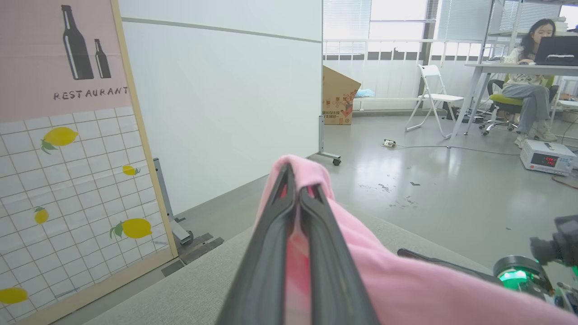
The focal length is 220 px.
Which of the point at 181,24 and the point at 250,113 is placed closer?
the point at 181,24

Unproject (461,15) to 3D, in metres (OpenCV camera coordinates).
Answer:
(2.630, -2.098, 3.189)

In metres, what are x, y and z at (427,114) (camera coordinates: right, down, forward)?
(2.013, -0.563, 3.123)

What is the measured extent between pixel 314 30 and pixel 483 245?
1.472 m

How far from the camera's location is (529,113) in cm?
211.6

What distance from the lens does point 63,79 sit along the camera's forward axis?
0.524 meters

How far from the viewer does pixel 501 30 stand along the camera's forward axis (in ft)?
9.494

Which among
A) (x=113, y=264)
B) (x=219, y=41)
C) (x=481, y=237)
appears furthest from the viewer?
(x=481, y=237)

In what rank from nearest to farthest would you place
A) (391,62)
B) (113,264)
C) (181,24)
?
(113,264), (181,24), (391,62)

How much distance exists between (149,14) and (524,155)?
9.054 feet

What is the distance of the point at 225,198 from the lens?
1237mm

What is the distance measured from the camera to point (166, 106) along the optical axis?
839mm

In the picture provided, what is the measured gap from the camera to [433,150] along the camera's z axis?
6.731 feet

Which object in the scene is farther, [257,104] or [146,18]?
[257,104]

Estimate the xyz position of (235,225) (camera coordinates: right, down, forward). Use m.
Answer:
(-0.248, 0.342, 1.041)

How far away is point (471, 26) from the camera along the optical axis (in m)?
3.216

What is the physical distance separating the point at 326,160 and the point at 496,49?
11.019 ft

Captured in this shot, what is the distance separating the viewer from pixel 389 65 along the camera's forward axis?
3.536 meters

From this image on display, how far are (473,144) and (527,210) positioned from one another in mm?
1150

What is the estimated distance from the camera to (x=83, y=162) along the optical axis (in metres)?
0.587

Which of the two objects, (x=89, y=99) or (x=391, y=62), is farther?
(x=391, y=62)

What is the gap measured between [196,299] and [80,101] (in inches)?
23.18

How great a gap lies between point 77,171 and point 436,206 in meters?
1.632
